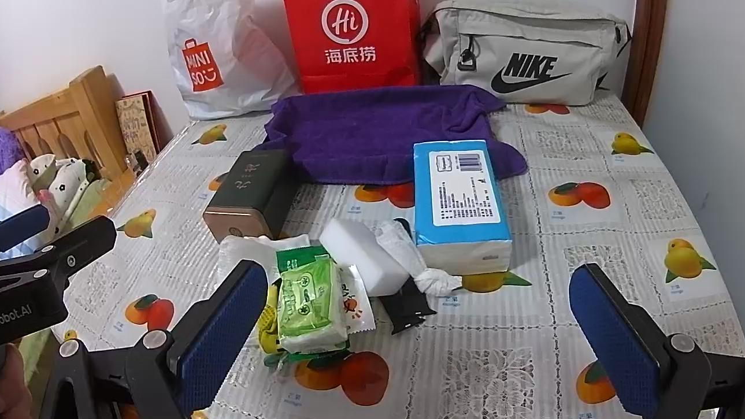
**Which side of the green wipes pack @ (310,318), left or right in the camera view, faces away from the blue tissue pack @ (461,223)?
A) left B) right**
A

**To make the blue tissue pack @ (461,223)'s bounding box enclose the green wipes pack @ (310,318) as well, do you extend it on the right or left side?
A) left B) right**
A

